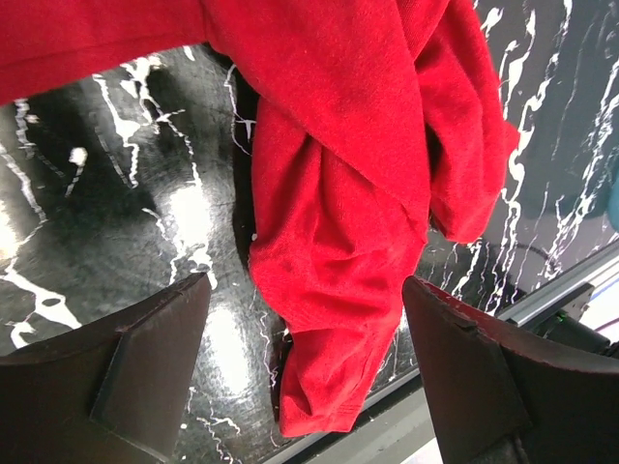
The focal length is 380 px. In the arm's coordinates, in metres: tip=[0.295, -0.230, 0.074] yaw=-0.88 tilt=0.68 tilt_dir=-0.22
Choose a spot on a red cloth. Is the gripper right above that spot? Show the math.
Red cloth: at (353, 76)
Where the gripper would land: (259, 241)
Offset right in the picture ~ 0.030 m
Offset up in the picture ~ 0.075 m
Picture right, in the arm's axes = (cos(yaw), sin(yaw)) = (cos(-0.88), sin(-0.88)) = (0.637, -0.771)
Picture up, in the arm's axes = (-sin(yaw), cos(yaw)) = (0.771, 0.637)
Move = offset right * picture right + offset up * picture up = 0.030 * (0.637, -0.771) + 0.075 * (0.771, 0.637) = (0.077, 0.025) m
Target = tip + move = (0.295, -0.230) + (0.077, 0.025) = (0.372, -0.205) m
Length of the move = sqrt(0.077**2 + 0.025**2) = 0.081 m
Lined up (within 0.02 m)? 0.081 >= 0.02, so no
